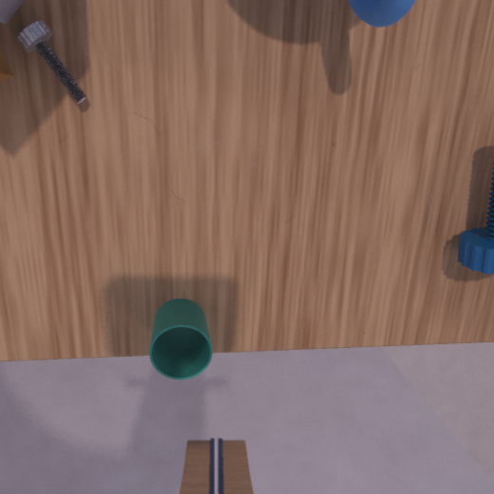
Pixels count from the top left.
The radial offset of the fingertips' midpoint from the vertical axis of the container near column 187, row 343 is 0.8 inches.
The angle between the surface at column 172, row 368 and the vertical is 1 degree.
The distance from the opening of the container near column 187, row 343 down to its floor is 1.0 inches.
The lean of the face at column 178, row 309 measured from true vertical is 2 degrees.
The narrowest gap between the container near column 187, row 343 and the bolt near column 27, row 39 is 4.3 inches.
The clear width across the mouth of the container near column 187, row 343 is 1.1 inches.
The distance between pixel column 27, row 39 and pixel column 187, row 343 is 6.5 inches.
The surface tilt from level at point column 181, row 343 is 0 degrees.
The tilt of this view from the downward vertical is 21 degrees.
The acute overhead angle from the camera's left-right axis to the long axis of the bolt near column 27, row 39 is 57 degrees.
